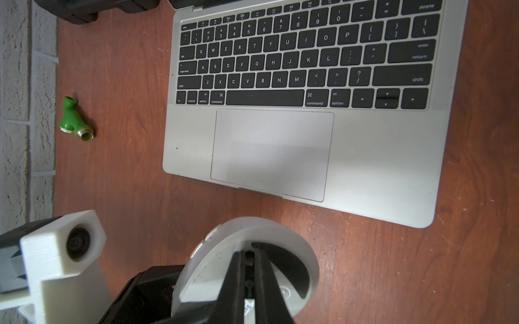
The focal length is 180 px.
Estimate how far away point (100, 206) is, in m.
0.33
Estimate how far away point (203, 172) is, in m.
0.24
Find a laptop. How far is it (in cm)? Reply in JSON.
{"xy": [312, 88], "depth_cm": 19.0}
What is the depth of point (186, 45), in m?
0.25
